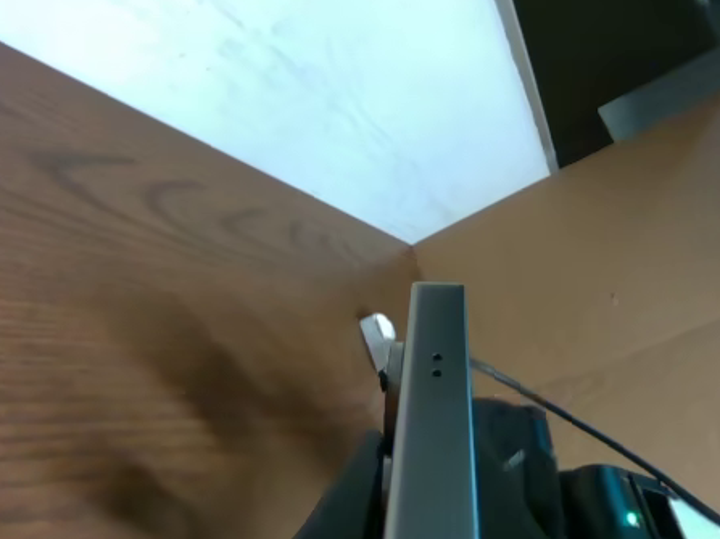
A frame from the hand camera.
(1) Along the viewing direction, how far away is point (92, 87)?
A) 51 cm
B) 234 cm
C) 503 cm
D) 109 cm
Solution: A
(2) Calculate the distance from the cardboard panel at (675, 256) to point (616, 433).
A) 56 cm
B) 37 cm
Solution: B
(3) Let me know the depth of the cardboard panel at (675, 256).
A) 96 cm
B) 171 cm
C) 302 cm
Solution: A
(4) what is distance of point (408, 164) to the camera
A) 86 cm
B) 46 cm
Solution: A
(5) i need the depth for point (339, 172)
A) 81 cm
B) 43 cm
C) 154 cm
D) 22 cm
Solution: A
